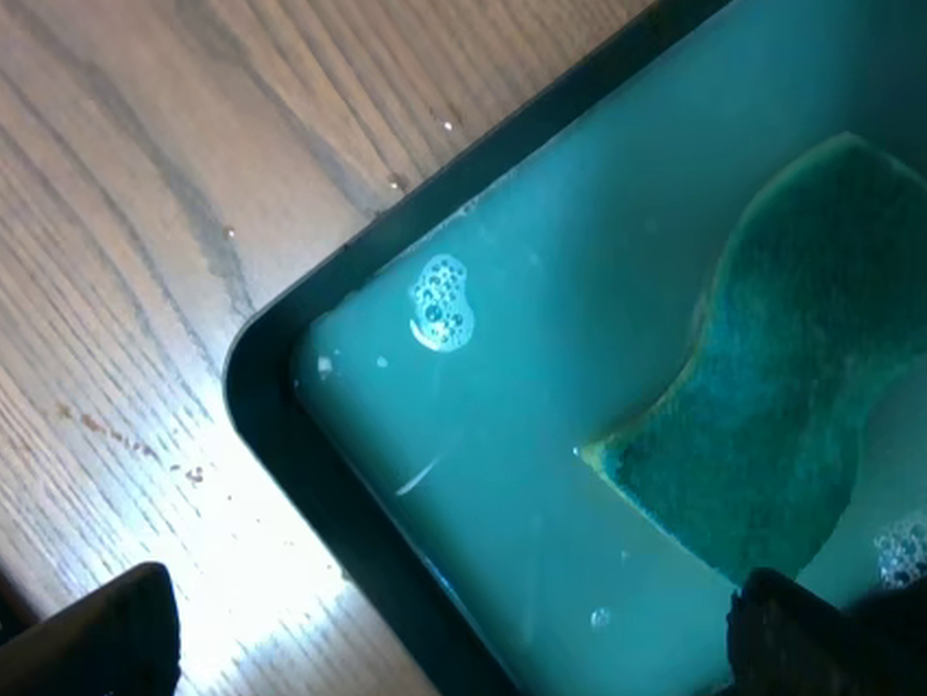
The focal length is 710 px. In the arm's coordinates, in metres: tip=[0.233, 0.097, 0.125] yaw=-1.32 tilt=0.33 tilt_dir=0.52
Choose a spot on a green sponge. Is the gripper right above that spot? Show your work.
Green sponge: pixel (858, 276)
Spot straight below the gripper: (489, 407)
Gap right in the image ≈ 0.098 m
Gap up in the image ≈ 0.043 m
Image right, in the arm's axes = (cos(yaw), sin(yaw)) = (cos(-1.32), sin(-1.32)) = (0.248, -0.969)
Image up, in the arm's axes = (-sin(yaw), cos(yaw)) = (0.969, 0.248)
Move = gap right × image right + gap up × image up = 0.098 × (0.248, -0.969) + 0.043 × (0.969, 0.248) = (0.066, -0.084) m
Goal = tip + move = (0.233, 0.097) + (0.066, -0.084) = (0.299, 0.013) m
Length of the move = √(0.066² + (-0.084)²) = 0.107 m
Lined up (within 0.02 m)? 0.107 ≥ 0.02, so no
